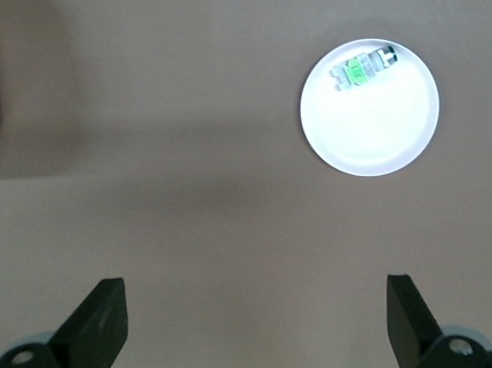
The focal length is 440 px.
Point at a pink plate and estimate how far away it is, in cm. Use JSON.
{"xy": [371, 108], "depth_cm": 60.4}
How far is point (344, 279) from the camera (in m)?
0.64
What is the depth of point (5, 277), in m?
0.64
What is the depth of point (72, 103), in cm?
60.6
